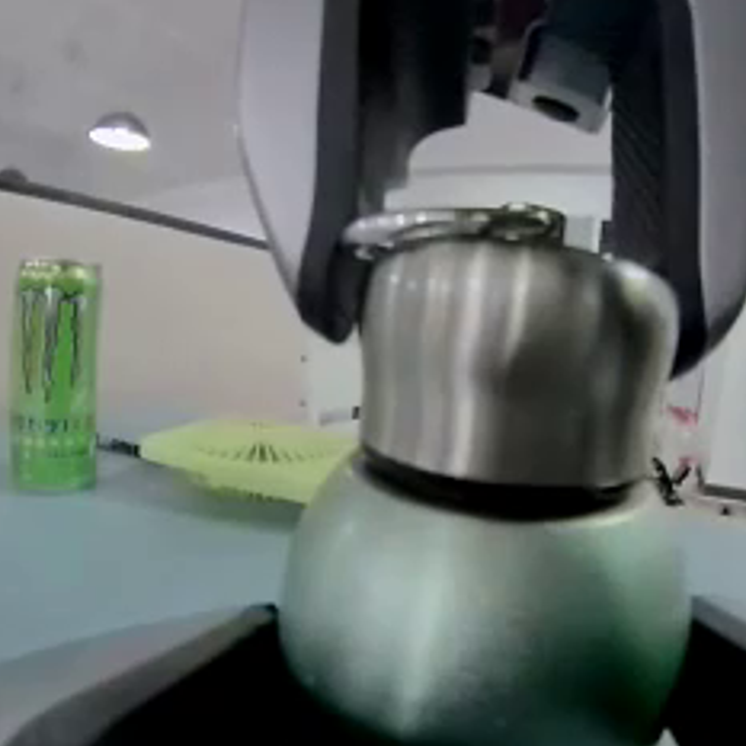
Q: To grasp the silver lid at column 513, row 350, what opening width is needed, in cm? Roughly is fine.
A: About 5 cm
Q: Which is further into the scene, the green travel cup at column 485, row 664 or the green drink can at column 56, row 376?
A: The green drink can
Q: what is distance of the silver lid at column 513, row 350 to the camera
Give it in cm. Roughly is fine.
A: About 7 cm
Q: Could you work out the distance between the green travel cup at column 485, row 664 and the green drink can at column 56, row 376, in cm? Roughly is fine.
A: About 32 cm
